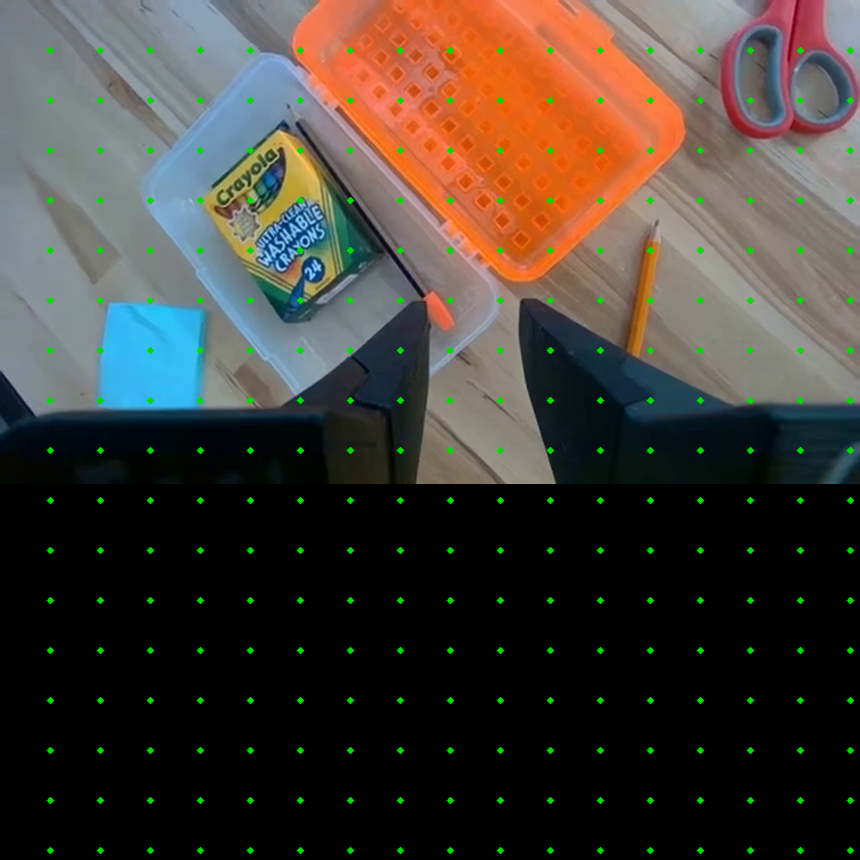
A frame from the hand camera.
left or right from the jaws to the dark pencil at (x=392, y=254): left
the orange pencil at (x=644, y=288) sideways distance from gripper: right by 111 mm
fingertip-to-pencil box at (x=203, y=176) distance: 256 mm
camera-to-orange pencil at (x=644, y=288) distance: 258 mm
